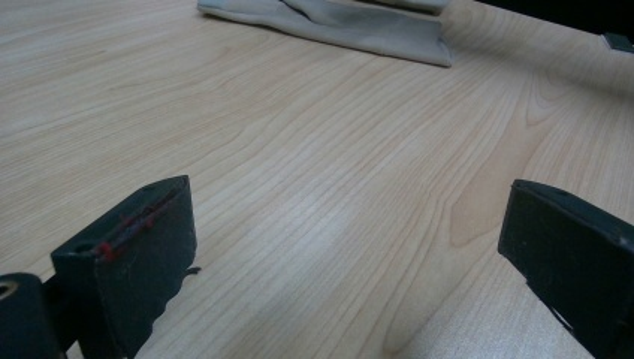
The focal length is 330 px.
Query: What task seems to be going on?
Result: It isn't clear, as the gripper is open and holding nothing, though it may be about to handle the fabric.
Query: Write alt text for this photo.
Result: Two dark gripper fingers are open above a light wood-grain table, with a piece of grey fabric near the far edge.
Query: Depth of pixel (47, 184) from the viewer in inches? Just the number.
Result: 6.1
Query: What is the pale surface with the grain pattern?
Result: A wood-grain tabletop
